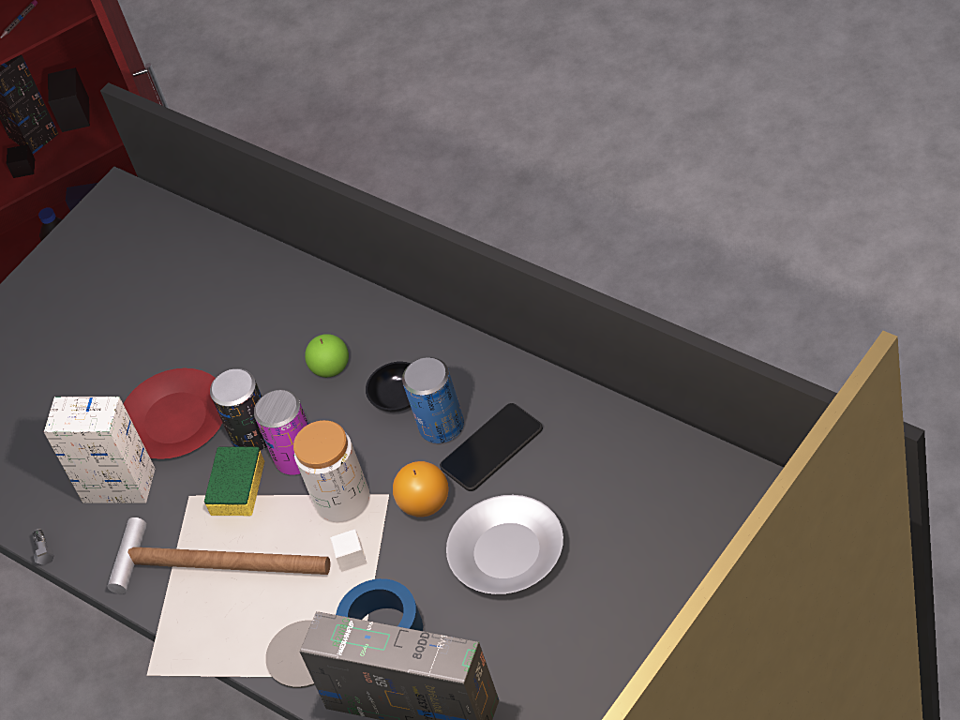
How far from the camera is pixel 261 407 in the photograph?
3193mm

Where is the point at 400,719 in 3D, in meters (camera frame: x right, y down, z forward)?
(-0.102, 0.464, 2.965)

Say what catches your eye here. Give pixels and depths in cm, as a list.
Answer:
- plate (504, 544): 311.9 cm
- can (238, 407): 321.4 cm

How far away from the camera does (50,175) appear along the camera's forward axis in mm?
4359

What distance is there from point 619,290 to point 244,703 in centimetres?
106.6

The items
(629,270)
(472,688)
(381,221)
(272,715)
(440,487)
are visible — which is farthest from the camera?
(629,270)

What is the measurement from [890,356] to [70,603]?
189.2 cm

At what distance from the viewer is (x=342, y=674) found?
2913mm

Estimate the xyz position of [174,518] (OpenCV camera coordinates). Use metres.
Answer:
(-0.433, 0.225, 3.254)

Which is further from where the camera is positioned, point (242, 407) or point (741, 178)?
point (741, 178)

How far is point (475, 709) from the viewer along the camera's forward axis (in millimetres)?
2885

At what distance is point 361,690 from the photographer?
293.3cm

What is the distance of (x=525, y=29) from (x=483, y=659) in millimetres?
2225

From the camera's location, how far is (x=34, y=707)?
3.996 metres

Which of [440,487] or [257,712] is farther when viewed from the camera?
[257,712]

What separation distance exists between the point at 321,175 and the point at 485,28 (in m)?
1.501

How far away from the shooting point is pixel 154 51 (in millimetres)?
5004

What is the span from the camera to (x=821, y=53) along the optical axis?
4.630 metres
